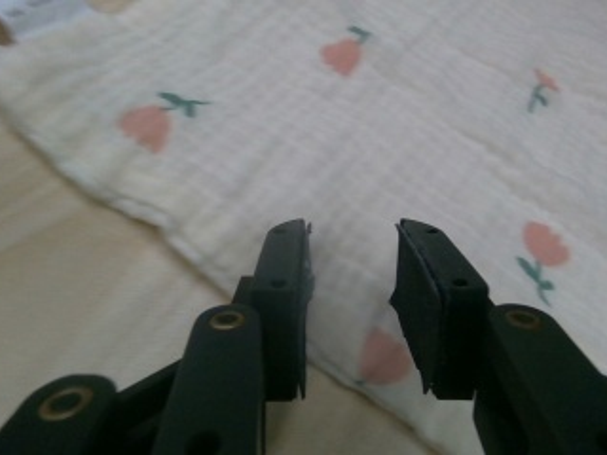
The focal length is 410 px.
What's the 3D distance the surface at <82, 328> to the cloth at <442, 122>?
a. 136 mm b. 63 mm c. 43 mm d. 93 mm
a
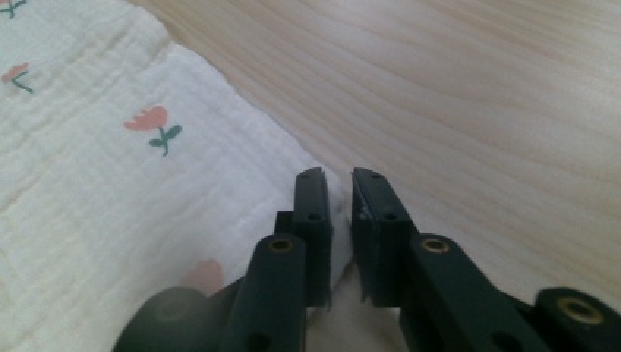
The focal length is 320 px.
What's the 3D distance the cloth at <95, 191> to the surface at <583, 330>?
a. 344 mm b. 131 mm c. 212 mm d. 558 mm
b
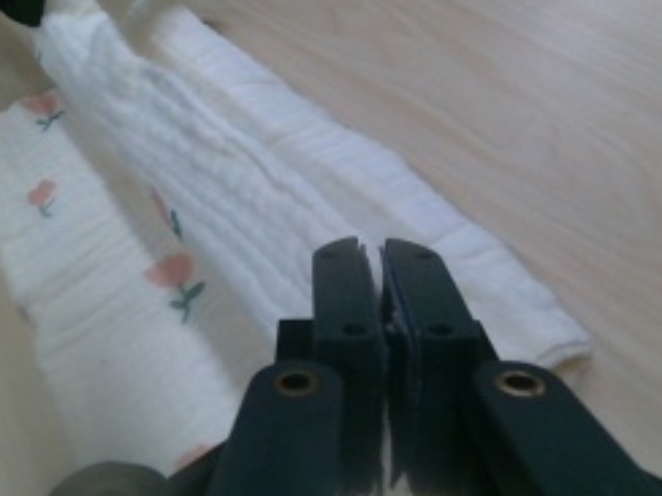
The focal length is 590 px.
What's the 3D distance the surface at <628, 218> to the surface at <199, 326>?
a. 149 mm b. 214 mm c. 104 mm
a
